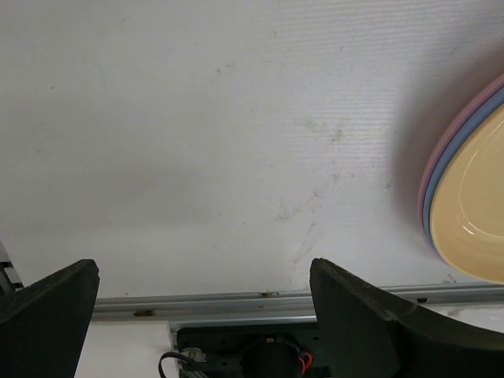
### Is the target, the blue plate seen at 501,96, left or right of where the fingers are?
right

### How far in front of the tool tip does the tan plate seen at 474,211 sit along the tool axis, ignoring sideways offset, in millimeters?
100 millimeters

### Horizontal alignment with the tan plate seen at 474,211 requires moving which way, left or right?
right

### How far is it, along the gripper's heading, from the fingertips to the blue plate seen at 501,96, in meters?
0.109 meters

